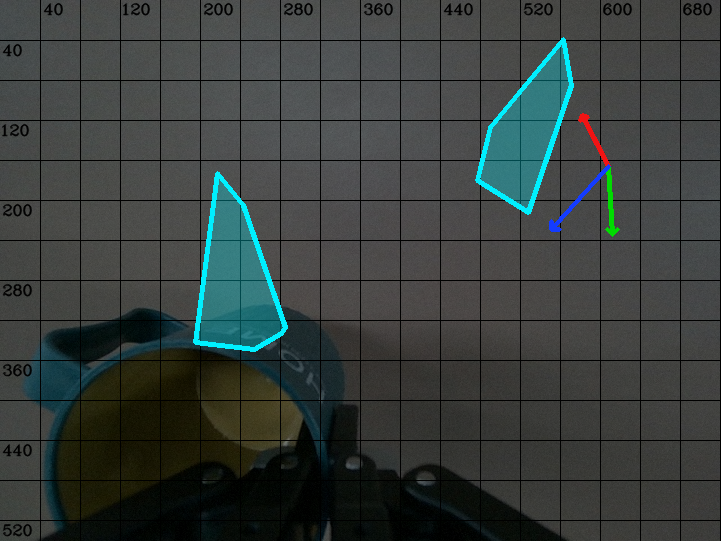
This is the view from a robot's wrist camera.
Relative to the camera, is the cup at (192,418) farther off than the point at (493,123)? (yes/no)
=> no
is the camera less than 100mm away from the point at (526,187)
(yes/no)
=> no
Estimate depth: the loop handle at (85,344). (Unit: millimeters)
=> approximately 171mm
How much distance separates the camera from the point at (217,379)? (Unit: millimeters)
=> approximately 203mm
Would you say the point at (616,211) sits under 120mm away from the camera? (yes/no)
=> no
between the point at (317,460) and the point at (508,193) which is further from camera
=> the point at (508,193)
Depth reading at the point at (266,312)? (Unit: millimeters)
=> approximately 179mm
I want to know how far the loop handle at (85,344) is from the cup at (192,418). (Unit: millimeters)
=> approximately 55mm
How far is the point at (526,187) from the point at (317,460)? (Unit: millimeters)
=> approximately 213mm
